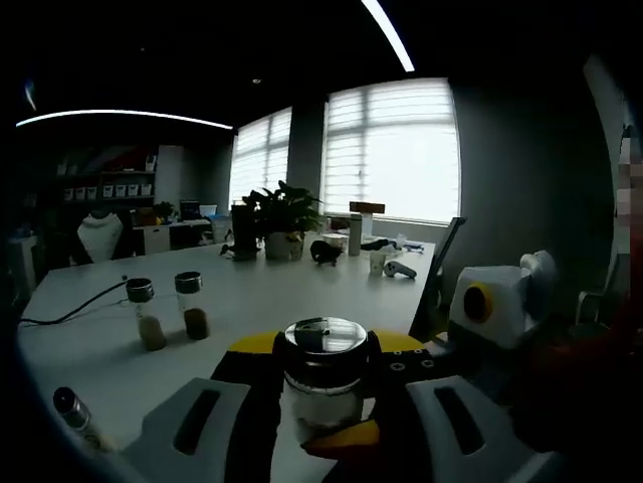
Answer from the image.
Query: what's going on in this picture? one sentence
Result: a gripper is holding a clear jar with a shiny lid over a white table, with more small jars, a leafy plant and bright windows in a dim office-like room.
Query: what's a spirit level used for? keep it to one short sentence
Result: it's used to check whether a surface is perfectly horizontal or vertical.
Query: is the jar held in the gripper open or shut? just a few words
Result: shut, with the lid on
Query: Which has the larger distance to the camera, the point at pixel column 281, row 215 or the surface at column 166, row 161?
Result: The surface at column 166, row 161
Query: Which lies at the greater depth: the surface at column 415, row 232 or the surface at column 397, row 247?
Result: The surface at column 415, row 232
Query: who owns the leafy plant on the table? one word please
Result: unknown
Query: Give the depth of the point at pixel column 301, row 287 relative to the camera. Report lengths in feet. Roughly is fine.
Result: 2ft
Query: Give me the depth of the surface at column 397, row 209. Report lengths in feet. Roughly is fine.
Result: 7ft
